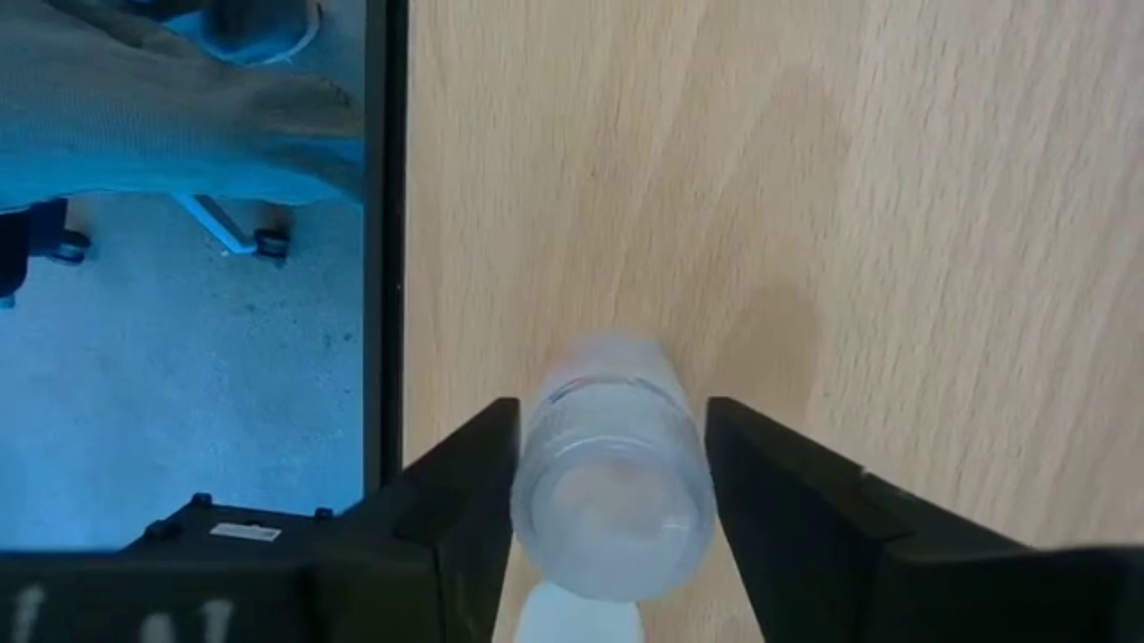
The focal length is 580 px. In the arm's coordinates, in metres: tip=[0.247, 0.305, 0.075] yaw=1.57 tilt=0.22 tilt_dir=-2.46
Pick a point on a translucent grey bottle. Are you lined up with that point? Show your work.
Translucent grey bottle: at (608, 474)
Going straight down, the gripper lands at: (628, 421)
Gap right in the picture ~ -0.002 m
Gap up in the picture ~ 0.000 m
Picture right, in the arm's axes = (cos(yaw), sin(yaw)) = (cos(1.57), sin(1.57)) = (0.001, 1.000)
Picture up, in the arm's axes = (-sin(yaw), cos(yaw)) = (-1.000, 0.001)
Move = gap right * picture right + gap up * picture up = -0.002 * (0.001, 1.000) + 0.000 * (-1.000, 0.001) = (0.000, -0.002) m
New position = tip + move = (0.247, 0.305) + (0.000, -0.002) = (0.247, 0.303) m
Distance to move = sqrt(0.000**2 + (-0.002)**2) = 0.002 m
Lined up (within 0.02 m)? 0.002 < 0.02, so yes
